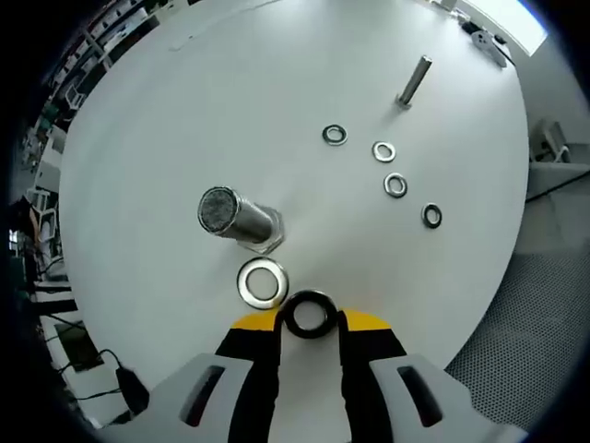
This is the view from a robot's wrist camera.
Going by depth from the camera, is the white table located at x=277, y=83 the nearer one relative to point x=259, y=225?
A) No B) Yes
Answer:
A
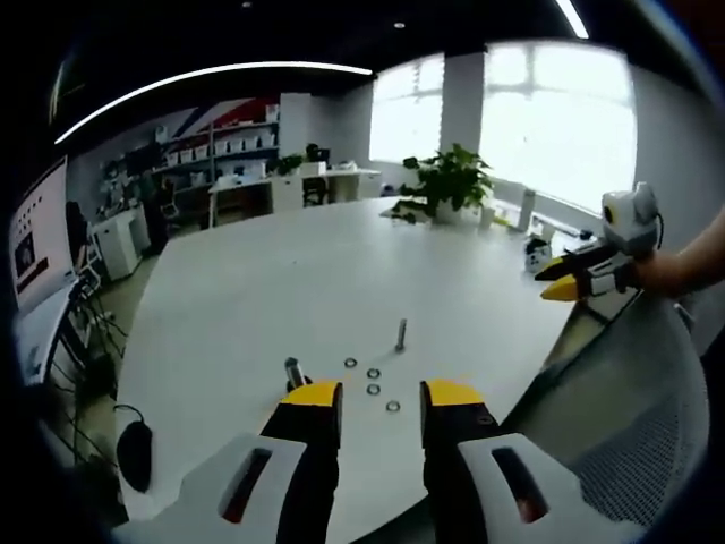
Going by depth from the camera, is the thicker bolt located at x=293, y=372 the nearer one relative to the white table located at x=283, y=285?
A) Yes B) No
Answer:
A
